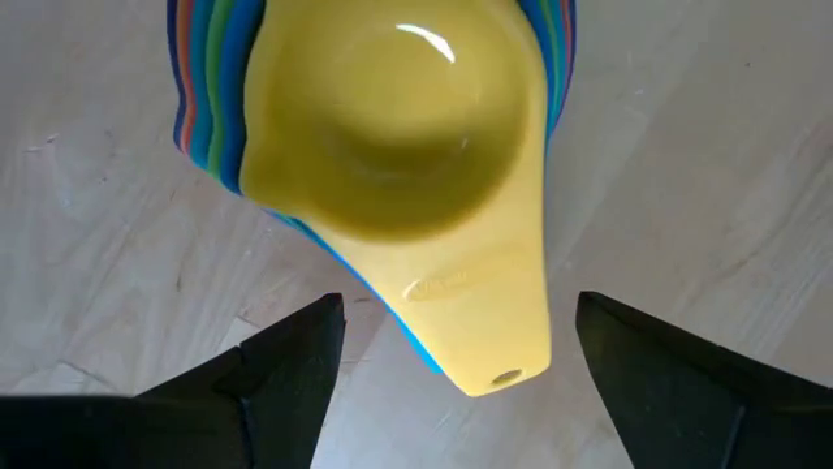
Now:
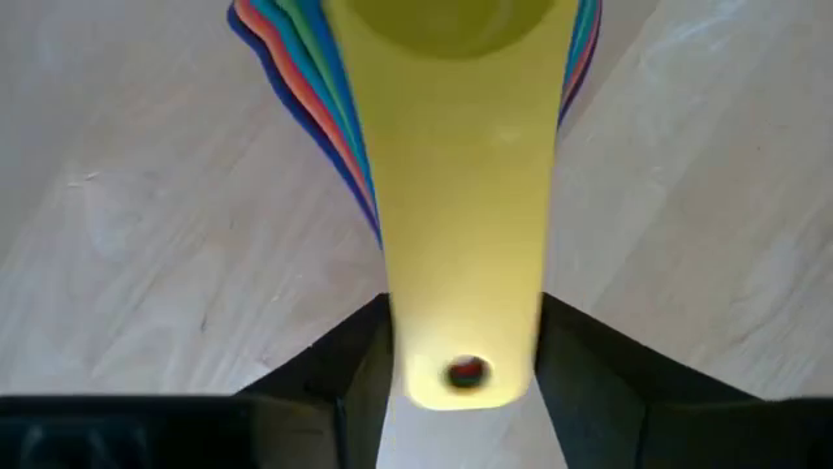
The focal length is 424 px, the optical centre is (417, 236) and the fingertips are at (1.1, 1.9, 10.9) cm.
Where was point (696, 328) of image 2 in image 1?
[690, 259]
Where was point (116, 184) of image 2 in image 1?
[75, 147]
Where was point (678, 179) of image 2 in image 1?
[660, 105]
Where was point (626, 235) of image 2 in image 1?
[609, 163]
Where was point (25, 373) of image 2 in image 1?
[13, 336]
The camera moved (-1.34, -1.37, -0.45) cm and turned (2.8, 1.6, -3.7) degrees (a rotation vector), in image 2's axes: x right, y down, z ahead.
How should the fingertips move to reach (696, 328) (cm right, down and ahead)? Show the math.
In image 1: (690, 259)
Lens distortion: small
Corrected for the turn = (690, 259) rotated by (-2.8, -1.6, 3.7) degrees = (672, 296)
Parallax in y = 296 − 328 = -32 px
Pixels from centre = 296 − 236 = 60 px
Depth = (focal length × move down − pixels from centre × move ahead) / parallax = (424 × (-1.37) − 60 × (-0.45)) / (-32) = (-580.88 − (-27)) / (-32) = -553.88 / (-32) = 17.3 cm
Right of the camera ≈ 11.6 cm
Down from the camera ≈ 3.8 cm
From the fingertips = (right, down, depth) − fingertips = (11.6, 3.8, 17.3) − (1.1, 1.9, 10.9) = (10.5, 1.9, 6.4) cm
Between the fingers? no
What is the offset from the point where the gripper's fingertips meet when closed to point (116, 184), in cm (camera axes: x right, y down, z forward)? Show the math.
In image 1: (75, 147)
Lens distortion: small
Corrected for the turn = (75, 147) rotated by (-2.8, -1.6, 3.7) degrees = (65, 144)
Parallax in x = 65 − 116 = -51 px
Pixels from centre = 65 − 417 = -352 px
Depth = (focal length × move right − pixels from centre × move ahead) / parallax = (424 × (-1.34) − (-352) × (-0.45)) / (-51) = (-568.16 − 158.4) / (-51) = -726.56 / (-51) = 14.2 cm
Right of the camera = (x − centre x) × depth / focal length = (116 − 417) × 14.2 / 424 = -10.1 cm
Down from the camera = (y − centre y) × depth / focal length = (184 − 236) × 14.2 / 424 = -1.7 cm
From the fingertips = (right, down, depth) − fingertips = (-10.1, -1.7, 14.2) − (1.1, 1.9, 10.9) = (-11.2, -3.6, 3.3) cm
Between the fingers? no
